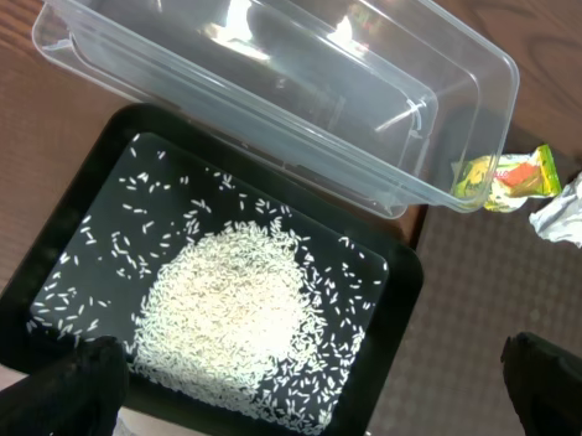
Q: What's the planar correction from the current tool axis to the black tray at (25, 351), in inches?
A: It's 7 in left and 5 in down in the gripper's frame.
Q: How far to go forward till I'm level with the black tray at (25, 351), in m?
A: I'd say 0.13 m.
